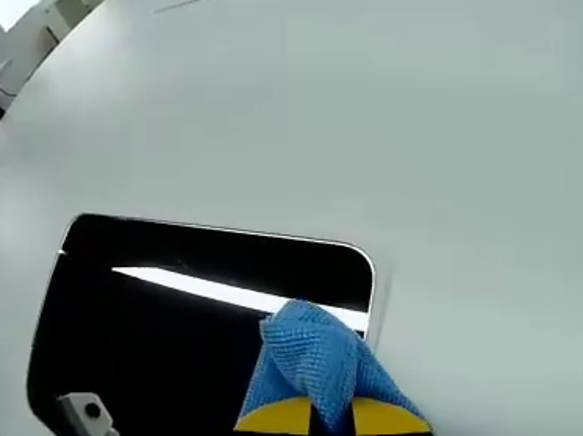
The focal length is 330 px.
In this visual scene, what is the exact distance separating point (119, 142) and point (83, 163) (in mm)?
44

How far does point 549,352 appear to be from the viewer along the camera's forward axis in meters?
0.105

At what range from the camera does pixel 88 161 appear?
9.89 inches

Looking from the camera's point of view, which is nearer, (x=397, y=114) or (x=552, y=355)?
(x=552, y=355)

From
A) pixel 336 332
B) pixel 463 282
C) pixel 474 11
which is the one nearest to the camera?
pixel 336 332

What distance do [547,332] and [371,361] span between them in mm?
91

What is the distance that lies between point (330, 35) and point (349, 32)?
0.016 meters

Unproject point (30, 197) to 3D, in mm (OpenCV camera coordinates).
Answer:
(-272, -29, 264)

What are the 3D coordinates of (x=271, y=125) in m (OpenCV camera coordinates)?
(-0.013, -0.059, 0.206)

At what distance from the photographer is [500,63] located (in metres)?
0.195

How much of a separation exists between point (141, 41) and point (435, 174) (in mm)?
396

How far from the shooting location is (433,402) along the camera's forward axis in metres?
0.110

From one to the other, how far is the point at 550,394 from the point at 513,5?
36.1cm

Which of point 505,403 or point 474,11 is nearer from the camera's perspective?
point 505,403

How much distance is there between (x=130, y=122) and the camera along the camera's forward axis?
10.14 inches

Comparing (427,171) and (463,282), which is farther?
(427,171)

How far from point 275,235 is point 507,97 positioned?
178 mm

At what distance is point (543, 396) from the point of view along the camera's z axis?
0.316ft

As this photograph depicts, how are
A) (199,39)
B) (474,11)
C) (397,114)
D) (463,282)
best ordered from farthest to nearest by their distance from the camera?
1. (199,39)
2. (474,11)
3. (397,114)
4. (463,282)

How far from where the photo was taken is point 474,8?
0.786ft

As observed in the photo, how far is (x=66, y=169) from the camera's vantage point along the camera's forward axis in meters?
0.259

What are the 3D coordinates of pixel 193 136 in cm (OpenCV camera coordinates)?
(-7.0, -5.8, 22.1)

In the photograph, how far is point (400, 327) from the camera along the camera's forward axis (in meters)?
0.130
